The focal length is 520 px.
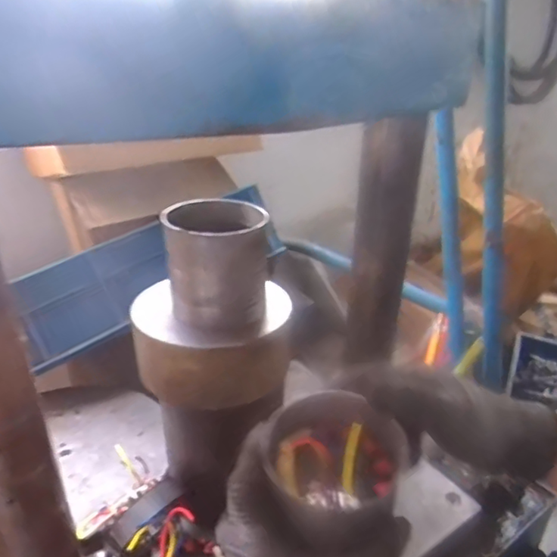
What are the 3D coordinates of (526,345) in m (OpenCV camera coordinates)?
(0.728, 0.196, 1.461)

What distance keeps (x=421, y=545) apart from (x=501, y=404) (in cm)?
26.9

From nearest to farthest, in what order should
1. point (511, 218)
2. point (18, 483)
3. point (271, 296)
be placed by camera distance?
point (18, 483)
point (271, 296)
point (511, 218)

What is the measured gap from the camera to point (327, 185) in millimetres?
1217

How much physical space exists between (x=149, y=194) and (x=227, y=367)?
452 millimetres

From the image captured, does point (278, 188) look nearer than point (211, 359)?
No

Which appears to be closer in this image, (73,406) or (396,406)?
(396,406)

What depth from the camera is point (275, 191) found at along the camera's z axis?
1.252 m

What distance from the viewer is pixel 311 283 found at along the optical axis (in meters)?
1.239

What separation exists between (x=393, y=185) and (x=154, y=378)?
30.1 cm

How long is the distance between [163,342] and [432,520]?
36.9cm

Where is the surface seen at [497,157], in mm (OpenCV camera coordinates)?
(263, -145, 618)

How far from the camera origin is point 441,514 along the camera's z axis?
0.573m

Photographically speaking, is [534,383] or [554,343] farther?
[554,343]

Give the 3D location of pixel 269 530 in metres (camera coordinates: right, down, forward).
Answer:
(-0.006, 0.160, 0.321)

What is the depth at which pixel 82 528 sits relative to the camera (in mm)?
552

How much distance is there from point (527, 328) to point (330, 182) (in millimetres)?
781

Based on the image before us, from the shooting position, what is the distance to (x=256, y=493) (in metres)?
0.329

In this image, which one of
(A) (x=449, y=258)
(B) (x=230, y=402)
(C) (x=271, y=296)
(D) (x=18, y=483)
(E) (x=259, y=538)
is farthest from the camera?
(A) (x=449, y=258)

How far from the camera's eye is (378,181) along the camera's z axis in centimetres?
53.8

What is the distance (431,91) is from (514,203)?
88.0cm

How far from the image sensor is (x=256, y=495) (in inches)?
12.93

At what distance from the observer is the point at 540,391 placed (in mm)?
1322
